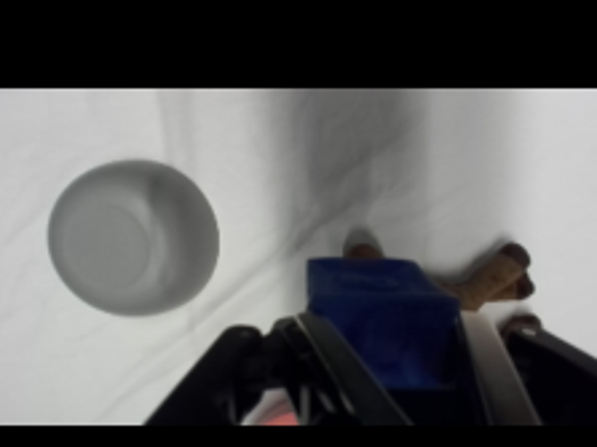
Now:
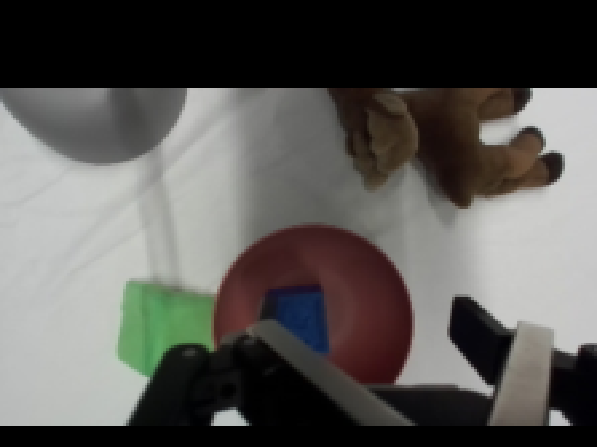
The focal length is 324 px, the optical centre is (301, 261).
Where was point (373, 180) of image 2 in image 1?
hidden
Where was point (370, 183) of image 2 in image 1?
hidden
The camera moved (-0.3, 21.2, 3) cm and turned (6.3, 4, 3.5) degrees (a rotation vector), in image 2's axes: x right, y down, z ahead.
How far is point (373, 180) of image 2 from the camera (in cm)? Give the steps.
In image 1: hidden, so can't triangulate
Depth ≈ 31.4 cm
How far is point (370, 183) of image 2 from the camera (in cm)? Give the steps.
In image 1: hidden, so can't triangulate
Depth ≈ 31.8 cm
